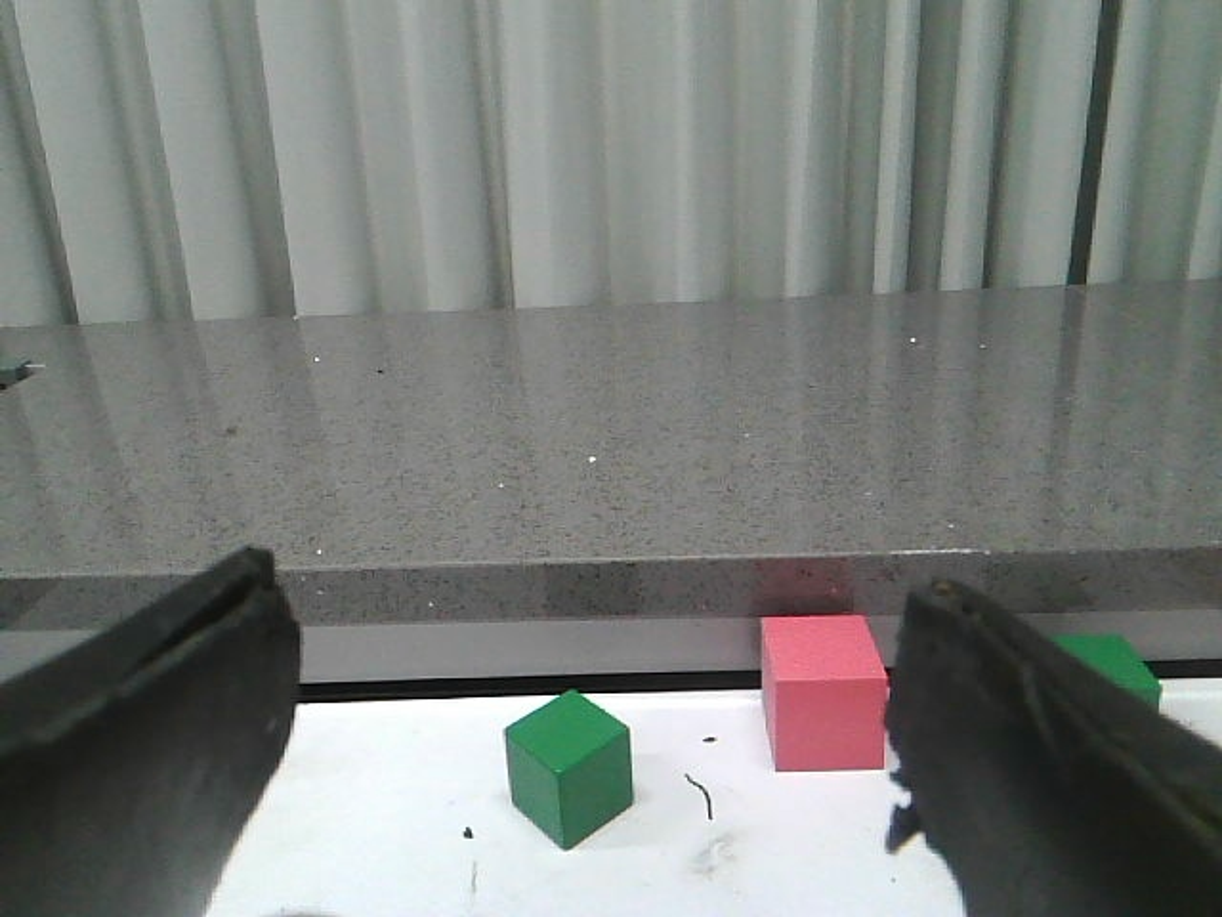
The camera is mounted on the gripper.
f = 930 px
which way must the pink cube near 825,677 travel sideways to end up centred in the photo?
left
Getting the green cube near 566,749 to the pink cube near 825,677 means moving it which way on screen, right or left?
right
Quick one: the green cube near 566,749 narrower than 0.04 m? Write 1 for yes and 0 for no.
0
